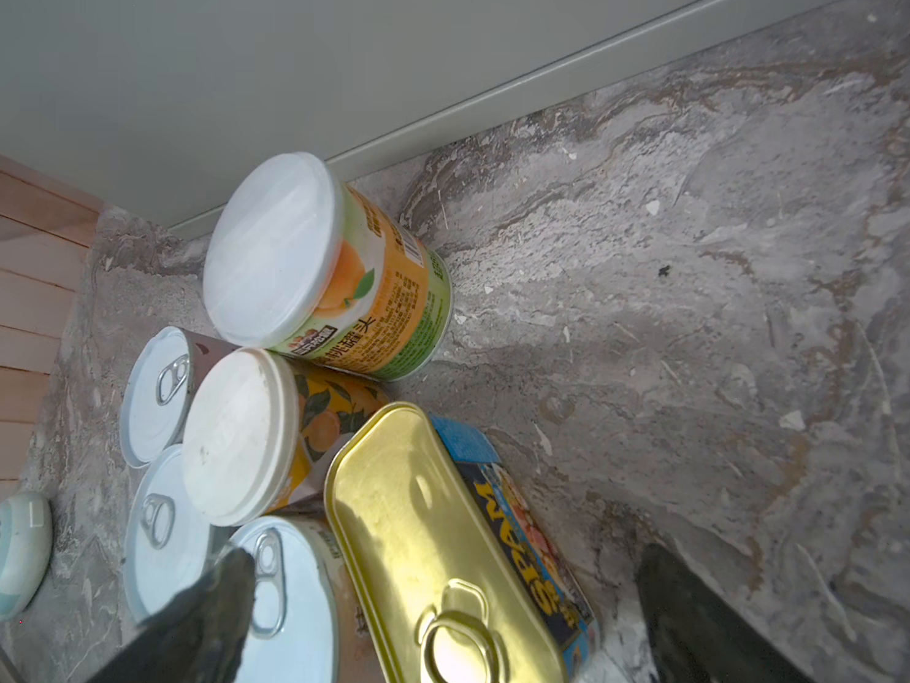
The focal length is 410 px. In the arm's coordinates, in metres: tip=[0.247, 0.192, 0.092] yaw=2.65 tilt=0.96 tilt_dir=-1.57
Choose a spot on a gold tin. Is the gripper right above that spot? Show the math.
Gold tin: pixel (477, 609)
Going straight down, the gripper lands at: (504, 550)
Offset right in the image: about -0.008 m
Offset up in the image: about -0.015 m
Image right, in the arm's axes = (cos(yaw), sin(yaw)) = (cos(2.65), sin(2.65)) = (-0.882, 0.472)
Image up, in the arm's axes = (-sin(yaw), cos(yaw)) = (-0.472, -0.882)
Move = offset right * image right + offset up * image up = -0.008 * (-0.882, 0.472) + (-0.015) * (-0.472, -0.882) = (0.014, 0.009) m
Target = tip + move = (0.247, 0.192) + (0.014, 0.009) = (0.261, 0.201) m
Distance to move = sqrt(0.014^2 + 0.009^2) = 0.017 m
Lined up (within 0.02 m)? 0.017 < 0.02, so yes
